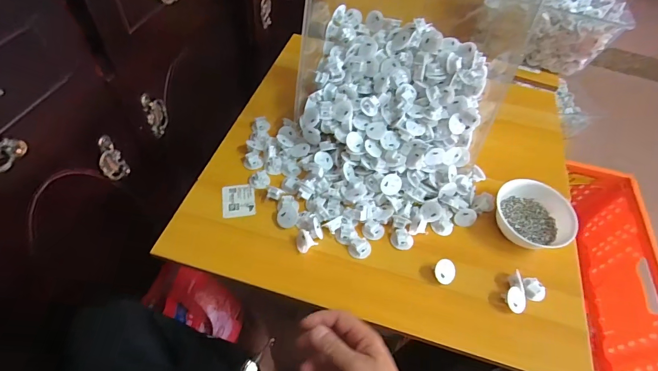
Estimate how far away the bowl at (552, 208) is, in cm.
56.4
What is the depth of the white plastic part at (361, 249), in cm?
53.7
